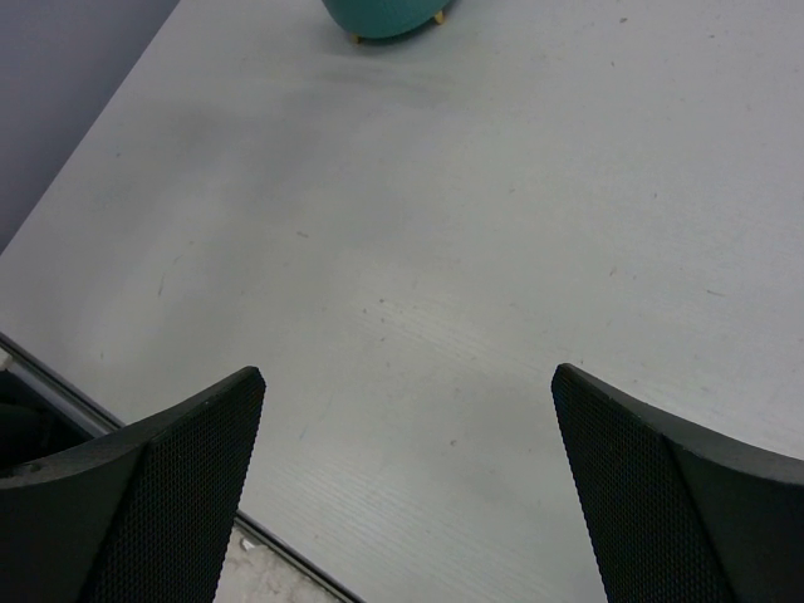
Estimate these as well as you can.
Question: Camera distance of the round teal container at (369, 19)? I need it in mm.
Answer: Approximately 455 millimetres

